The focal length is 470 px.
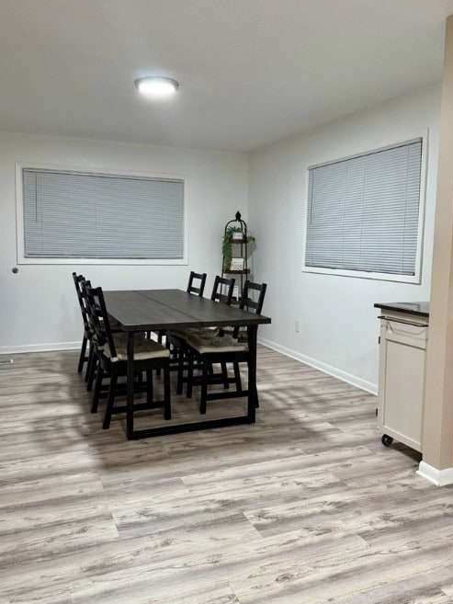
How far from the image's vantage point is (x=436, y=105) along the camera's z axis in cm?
351

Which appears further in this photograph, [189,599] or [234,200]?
[234,200]

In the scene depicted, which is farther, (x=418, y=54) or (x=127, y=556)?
(x=418, y=54)

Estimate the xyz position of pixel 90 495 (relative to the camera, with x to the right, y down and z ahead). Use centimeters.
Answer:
(-71, 101, 248)

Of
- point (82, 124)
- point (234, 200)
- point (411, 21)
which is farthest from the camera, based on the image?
point (234, 200)

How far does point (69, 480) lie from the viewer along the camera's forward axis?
2.63 metres

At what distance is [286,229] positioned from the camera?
558 centimetres

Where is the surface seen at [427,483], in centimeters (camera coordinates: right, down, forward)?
(113, 101, 269)

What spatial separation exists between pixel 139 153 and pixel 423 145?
138 inches

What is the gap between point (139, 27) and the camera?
104 inches

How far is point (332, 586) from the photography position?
1.86m

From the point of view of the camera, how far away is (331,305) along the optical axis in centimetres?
481

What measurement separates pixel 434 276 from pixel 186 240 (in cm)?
403

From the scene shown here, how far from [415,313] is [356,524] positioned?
4.01 ft

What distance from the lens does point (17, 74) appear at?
134 inches

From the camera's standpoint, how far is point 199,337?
3902 mm

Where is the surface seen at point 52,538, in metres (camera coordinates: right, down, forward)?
(-0.78, 1.05, 2.13)

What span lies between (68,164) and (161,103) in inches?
76.6

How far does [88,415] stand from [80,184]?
315 centimetres

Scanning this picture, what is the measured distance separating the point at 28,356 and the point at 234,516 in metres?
3.84

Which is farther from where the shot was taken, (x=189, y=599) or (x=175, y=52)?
(x=175, y=52)

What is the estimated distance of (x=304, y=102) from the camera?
4.03 metres

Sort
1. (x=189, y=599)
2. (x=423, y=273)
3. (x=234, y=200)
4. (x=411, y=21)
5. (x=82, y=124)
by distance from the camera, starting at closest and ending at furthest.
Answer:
(x=189, y=599) → (x=411, y=21) → (x=423, y=273) → (x=82, y=124) → (x=234, y=200)
